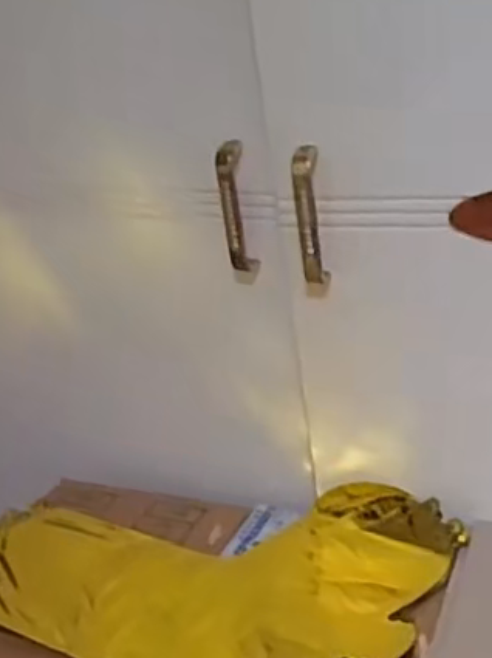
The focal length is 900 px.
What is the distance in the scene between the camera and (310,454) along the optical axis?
76.7 centimetres

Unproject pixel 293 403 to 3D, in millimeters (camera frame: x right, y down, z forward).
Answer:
(41, 64, 765)

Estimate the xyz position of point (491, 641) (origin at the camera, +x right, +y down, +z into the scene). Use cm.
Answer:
(17.3, 22.0, 61.5)

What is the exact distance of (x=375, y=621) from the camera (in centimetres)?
64.2

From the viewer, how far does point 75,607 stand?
2.348 feet

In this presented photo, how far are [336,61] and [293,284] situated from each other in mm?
170

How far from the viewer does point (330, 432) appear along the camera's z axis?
0.75 metres

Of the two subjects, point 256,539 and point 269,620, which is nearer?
point 269,620

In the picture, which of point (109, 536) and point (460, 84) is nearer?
point (460, 84)

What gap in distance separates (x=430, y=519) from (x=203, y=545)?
0.20 meters

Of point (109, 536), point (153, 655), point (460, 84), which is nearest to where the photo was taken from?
point (153, 655)

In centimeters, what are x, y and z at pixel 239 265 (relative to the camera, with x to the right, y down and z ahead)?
(-0.5, -5.0, 72.3)

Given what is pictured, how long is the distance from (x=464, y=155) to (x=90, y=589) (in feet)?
1.53

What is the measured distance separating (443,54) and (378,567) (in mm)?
407

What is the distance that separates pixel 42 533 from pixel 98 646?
0.17m

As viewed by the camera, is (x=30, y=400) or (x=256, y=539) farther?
(x=30, y=400)

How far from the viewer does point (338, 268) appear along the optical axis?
0.68 meters

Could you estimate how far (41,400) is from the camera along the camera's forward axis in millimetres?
1045

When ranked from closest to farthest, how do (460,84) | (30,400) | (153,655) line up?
(153,655), (460,84), (30,400)

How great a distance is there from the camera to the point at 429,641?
0.62 meters

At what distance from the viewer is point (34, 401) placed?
3.435 feet

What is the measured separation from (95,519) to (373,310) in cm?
32.8

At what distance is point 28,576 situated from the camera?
769mm
